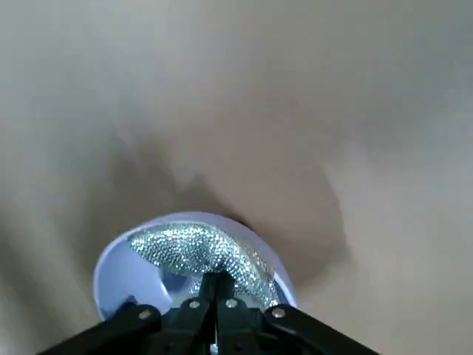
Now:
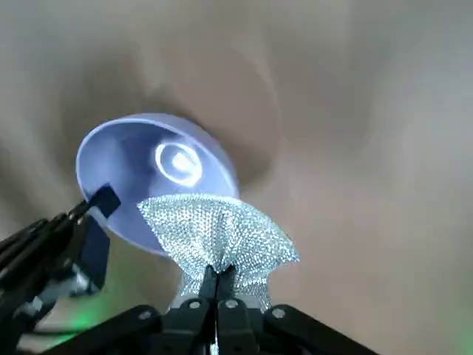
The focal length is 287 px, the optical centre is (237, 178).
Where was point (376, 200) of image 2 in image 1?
out of view
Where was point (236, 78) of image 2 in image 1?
[284, 164]
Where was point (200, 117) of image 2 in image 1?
[242, 212]
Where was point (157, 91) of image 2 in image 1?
[190, 185]
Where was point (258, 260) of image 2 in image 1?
moved
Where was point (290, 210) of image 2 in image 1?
[362, 317]
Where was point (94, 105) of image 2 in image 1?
[121, 205]
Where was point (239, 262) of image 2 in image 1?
moved
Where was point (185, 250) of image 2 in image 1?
moved
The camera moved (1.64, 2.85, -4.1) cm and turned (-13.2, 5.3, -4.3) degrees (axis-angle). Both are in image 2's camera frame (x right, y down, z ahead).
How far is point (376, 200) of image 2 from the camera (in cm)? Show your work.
Match in image 1: out of view, so can't triangulate
Depth by eye ≈ 26.7 cm
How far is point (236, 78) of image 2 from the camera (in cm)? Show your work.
Match in image 1: (284, 164)
Lens distortion: small
With the camera's turn undone = (284, 164) rotated by (13.2, -5.3, 4.3) degrees = (262, 99)
Parallax in x = 262 - 236 = 26 px
Pixels from centre = 262 - 237 = 25 px
Depth = (focal length × move right - pixels from centre × move ahead) / parallax = (287 × 1.64 - 25 × (-4.1)) / 26 = (470.68 - (-102.5)) / 26 = 573.18 / 26 = 22.0 cm
